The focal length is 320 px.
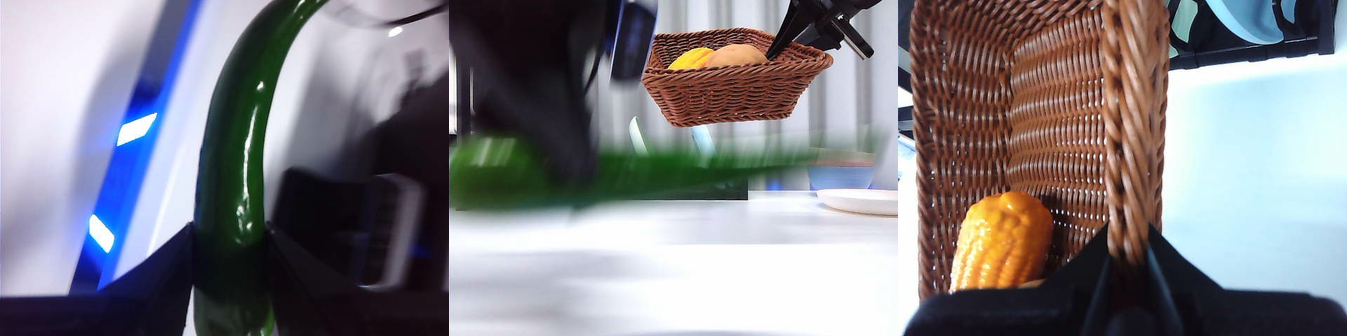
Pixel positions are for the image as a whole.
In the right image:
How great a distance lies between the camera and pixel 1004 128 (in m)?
0.251

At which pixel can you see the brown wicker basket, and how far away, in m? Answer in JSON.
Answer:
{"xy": [1060, 126], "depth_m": 0.211}

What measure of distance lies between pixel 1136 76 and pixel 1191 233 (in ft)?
0.964

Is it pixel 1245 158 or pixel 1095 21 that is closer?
pixel 1095 21

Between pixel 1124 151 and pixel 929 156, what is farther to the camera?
pixel 929 156

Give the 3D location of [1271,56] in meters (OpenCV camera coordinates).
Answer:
(0.188, -0.145, 0.416)

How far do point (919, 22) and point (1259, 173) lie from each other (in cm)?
33.9

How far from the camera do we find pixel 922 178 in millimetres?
216

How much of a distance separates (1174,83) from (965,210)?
0.368 meters

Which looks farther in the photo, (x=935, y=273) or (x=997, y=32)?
(x=997, y=32)

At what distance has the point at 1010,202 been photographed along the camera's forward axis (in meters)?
0.187

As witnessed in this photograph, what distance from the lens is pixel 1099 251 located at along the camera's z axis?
0.329 ft

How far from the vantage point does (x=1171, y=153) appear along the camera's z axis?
0.437 metres

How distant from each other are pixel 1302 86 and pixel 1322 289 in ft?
0.756

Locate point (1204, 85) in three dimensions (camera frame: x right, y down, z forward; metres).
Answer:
(0.112, -0.120, 0.463)

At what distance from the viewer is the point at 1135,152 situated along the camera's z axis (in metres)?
0.105

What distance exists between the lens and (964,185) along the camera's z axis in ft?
0.769

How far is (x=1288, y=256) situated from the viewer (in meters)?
0.304
